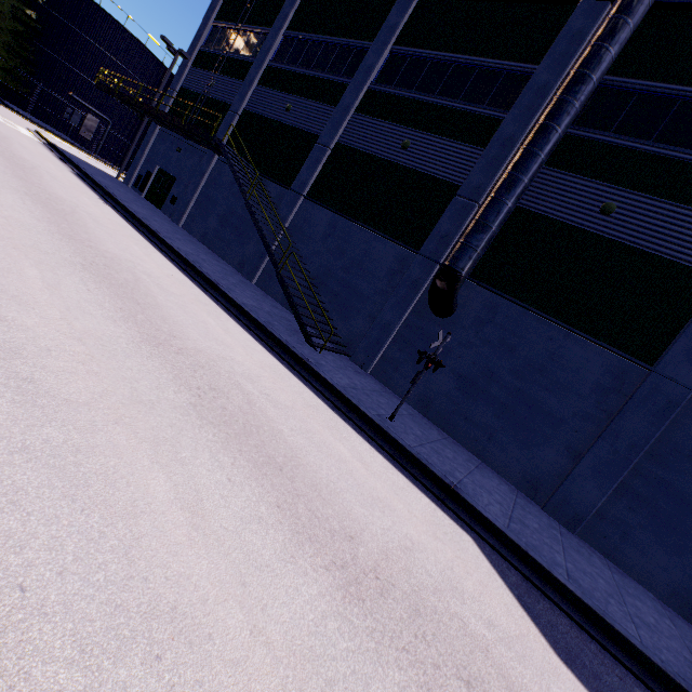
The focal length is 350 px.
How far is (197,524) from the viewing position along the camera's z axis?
3299 mm

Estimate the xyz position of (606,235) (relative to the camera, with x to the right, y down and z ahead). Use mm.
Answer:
(7968, -3396, 10602)

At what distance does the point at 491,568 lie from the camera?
5.84 meters

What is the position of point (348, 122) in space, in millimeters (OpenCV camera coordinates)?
(127, -10517, 16297)

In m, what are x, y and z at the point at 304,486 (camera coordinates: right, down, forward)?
(-0.59, 1.97, 4.87)

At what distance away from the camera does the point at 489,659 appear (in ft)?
12.9

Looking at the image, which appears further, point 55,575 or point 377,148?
point 377,148

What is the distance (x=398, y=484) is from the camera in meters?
6.68

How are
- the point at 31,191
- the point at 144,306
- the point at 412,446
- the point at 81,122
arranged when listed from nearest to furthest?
the point at 144,306 < the point at 412,446 < the point at 31,191 < the point at 81,122

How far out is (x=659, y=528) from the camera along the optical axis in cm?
899

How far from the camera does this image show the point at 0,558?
2230mm

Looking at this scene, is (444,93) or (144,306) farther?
(444,93)

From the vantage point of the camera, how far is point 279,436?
573cm

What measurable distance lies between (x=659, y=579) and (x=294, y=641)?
1093cm

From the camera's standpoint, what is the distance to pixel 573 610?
6.01 metres

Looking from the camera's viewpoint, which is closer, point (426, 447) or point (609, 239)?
point (426, 447)

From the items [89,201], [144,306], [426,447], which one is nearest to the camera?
[144,306]

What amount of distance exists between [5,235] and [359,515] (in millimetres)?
8275

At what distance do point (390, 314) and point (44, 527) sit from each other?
1187 centimetres

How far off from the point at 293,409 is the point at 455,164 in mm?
11678

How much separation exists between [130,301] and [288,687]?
23.3 ft

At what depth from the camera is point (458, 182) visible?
1317cm

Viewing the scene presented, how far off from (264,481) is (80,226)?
33.2 ft
